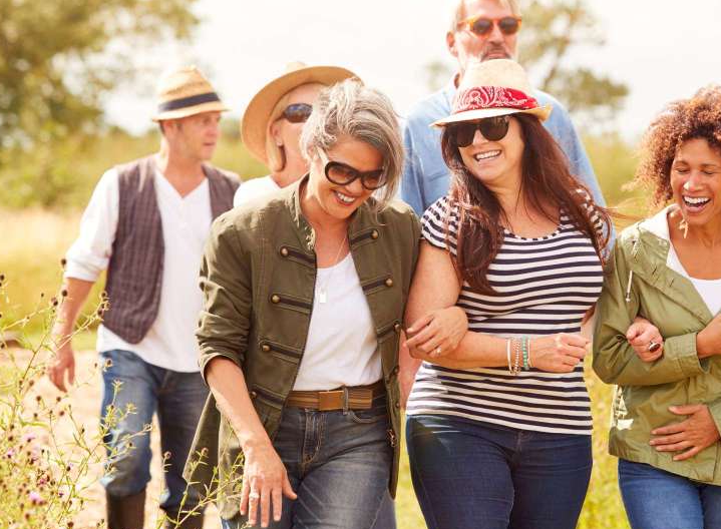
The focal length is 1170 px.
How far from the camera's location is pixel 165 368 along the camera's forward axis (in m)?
5.11

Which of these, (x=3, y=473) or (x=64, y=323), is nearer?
(x=3, y=473)

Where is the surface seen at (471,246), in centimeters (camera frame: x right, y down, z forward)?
(34, -5, 358)

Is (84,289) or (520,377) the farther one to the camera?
(84,289)

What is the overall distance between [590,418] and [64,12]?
97.2ft

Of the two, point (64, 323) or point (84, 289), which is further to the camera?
point (84, 289)

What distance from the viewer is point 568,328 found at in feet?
12.0

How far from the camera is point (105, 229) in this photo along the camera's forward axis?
5.18m

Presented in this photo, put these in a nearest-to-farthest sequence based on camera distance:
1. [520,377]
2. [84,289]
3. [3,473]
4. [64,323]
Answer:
1. [3,473]
2. [520,377]
3. [64,323]
4. [84,289]

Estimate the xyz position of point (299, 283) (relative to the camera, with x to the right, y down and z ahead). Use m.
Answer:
(-0.18, 0.05, 3.45)

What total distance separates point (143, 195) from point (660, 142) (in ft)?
7.68

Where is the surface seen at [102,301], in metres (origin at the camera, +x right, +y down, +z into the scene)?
(-0.87, 0.12, 3.99)

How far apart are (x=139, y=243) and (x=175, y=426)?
2.71ft

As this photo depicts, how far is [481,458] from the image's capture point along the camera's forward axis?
11.6 feet

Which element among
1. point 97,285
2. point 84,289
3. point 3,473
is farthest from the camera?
point 97,285

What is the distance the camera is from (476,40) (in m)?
4.87

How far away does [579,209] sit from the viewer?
3753 millimetres

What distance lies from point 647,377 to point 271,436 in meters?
1.23

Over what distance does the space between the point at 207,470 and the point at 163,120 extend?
2.29 m

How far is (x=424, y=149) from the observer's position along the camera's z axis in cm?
472

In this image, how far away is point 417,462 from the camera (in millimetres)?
3634

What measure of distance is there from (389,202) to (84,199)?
22.7 meters

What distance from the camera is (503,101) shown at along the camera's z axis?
379 cm
